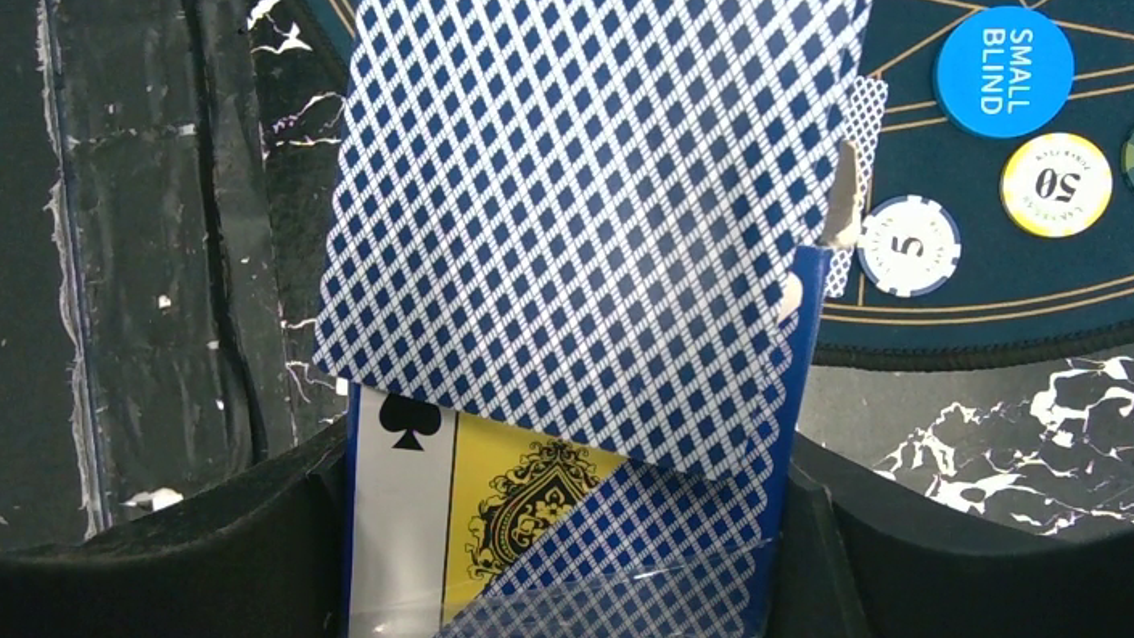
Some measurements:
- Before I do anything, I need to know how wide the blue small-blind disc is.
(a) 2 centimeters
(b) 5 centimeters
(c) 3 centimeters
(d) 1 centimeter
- b
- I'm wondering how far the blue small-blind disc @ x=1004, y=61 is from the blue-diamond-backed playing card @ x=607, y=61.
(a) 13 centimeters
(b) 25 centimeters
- b
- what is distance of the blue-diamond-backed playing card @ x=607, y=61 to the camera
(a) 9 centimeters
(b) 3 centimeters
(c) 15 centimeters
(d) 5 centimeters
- a
